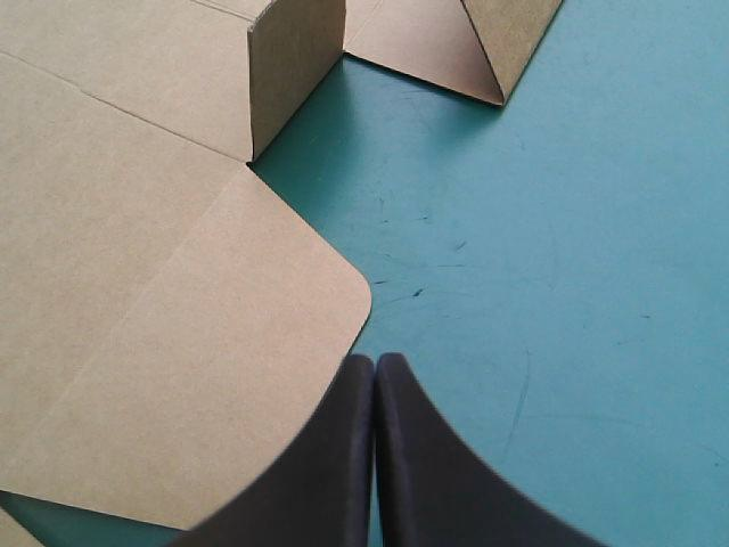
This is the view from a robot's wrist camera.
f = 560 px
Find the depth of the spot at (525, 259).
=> Maybe 27.1 centimetres.
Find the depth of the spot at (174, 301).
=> Maybe 26.4 centimetres.
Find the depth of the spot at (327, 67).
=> Maybe 33.5 centimetres.
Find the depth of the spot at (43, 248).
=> Maybe 28.0 centimetres.
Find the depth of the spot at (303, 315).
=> Maybe 25.9 centimetres.
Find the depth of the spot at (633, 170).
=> Maybe 29.4 centimetres.
